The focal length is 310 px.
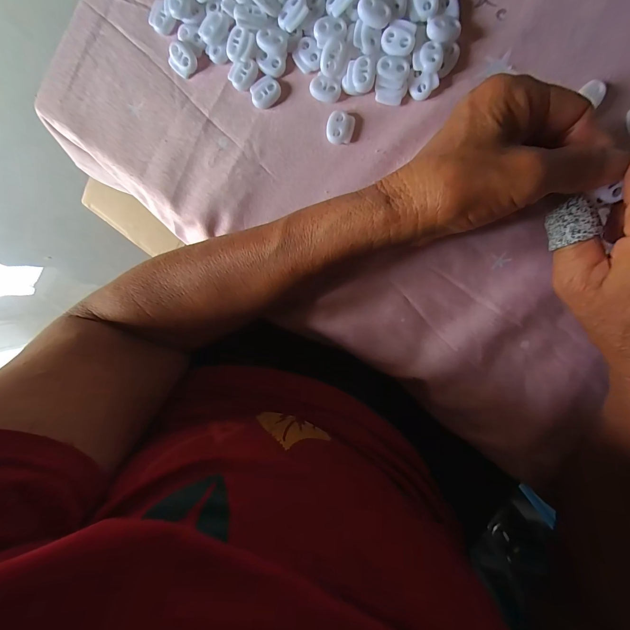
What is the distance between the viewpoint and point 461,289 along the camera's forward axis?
23.0 cm

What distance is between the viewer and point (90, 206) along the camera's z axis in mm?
578

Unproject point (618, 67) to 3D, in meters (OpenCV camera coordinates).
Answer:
(0.200, -0.162, 0.204)

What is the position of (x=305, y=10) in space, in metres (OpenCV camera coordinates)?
(-0.006, -0.202, 0.206)

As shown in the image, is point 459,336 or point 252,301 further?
point 459,336

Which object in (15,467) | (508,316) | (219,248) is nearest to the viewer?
(15,467)

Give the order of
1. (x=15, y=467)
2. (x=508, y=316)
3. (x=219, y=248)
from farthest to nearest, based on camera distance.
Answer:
(x=508, y=316) > (x=219, y=248) > (x=15, y=467)

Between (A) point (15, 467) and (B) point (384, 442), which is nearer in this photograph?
(A) point (15, 467)

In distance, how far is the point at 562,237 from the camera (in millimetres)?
180

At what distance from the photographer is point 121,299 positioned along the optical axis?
0.653 feet

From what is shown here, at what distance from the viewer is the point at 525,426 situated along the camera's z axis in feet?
0.748

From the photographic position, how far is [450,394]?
0.230 metres

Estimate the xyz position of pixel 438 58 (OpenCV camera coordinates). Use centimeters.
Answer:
(8.0, -16.7, 20.2)

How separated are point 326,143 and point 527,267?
6.72 inches

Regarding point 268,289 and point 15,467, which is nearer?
point 15,467

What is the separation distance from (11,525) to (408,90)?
1.010ft

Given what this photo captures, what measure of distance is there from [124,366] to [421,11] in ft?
0.992

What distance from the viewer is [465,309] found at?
0.229 meters

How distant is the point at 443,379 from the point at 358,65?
228 mm

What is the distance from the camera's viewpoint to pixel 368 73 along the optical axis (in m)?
0.209

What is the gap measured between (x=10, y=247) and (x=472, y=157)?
1.231 m

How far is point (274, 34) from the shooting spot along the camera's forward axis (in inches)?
8.40

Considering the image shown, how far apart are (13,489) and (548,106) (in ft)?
0.951
